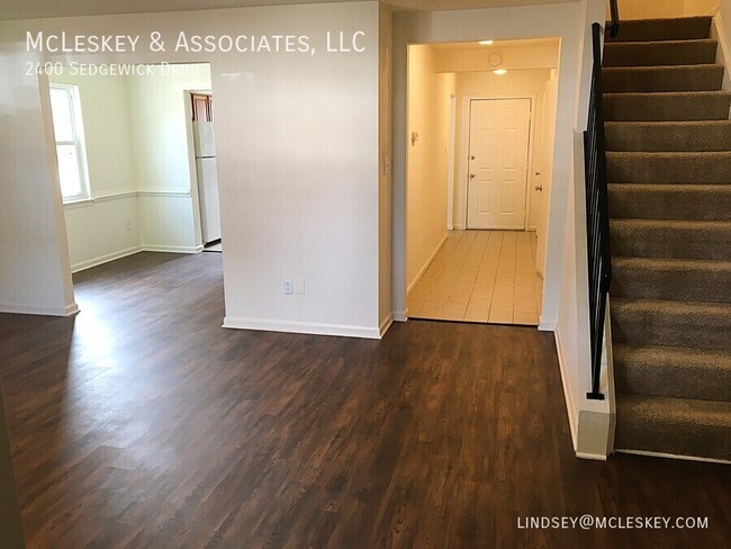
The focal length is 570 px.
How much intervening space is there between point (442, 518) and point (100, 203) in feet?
20.7

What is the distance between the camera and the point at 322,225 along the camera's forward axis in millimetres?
4367

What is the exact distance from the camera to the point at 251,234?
4.54 metres

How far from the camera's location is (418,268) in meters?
6.23

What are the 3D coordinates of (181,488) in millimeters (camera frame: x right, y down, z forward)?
(-811, 944, 2523)

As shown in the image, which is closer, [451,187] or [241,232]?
[241,232]

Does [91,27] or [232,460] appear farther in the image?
[91,27]

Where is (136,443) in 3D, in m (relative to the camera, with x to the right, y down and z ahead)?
(-1.17, 0.86, 2.91)

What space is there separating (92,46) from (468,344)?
3697 millimetres

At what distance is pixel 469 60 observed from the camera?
6.35 m

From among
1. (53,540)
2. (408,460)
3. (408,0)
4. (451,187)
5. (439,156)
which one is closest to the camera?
(53,540)

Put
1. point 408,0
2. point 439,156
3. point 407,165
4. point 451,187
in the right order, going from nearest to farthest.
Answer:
point 408,0 → point 407,165 → point 439,156 → point 451,187

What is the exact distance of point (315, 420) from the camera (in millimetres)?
3148

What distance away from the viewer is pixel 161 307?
5.32 meters

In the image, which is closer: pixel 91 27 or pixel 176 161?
pixel 91 27

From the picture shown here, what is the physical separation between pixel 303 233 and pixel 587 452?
256 cm

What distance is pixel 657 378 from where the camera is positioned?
293cm

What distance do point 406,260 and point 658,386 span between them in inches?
93.3

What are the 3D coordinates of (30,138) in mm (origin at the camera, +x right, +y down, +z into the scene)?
(-2772, -1123, 4742)

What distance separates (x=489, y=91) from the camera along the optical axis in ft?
29.6

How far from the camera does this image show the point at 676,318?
3.03m

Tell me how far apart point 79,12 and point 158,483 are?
11.8ft

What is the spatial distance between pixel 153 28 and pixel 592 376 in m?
3.89
